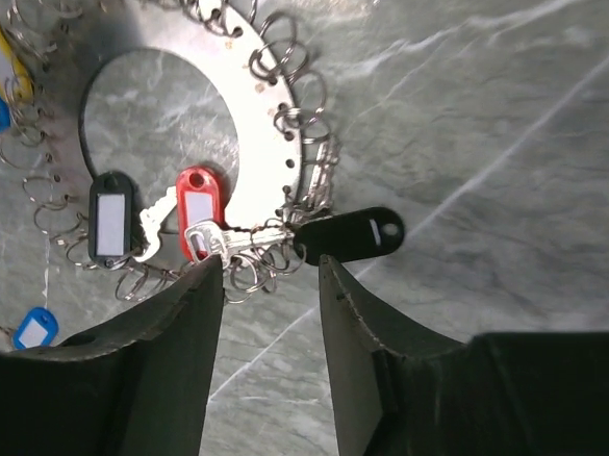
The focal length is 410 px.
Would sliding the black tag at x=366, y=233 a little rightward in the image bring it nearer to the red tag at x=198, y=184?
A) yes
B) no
B) no

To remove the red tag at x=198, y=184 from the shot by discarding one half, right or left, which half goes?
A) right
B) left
B) left

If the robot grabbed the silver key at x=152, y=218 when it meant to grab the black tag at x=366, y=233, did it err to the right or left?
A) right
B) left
B) left

